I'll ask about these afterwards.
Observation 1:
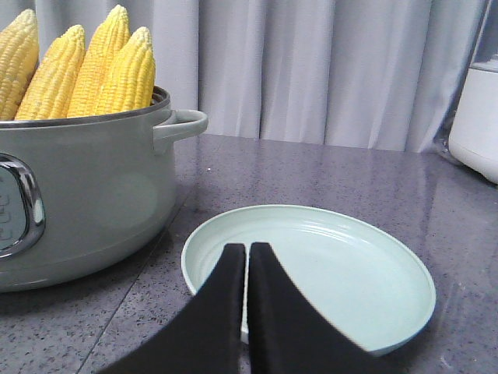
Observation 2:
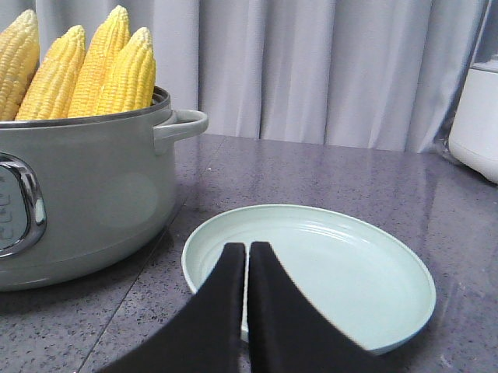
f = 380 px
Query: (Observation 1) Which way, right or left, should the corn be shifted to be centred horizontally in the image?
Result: right
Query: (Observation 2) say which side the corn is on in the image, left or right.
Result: left
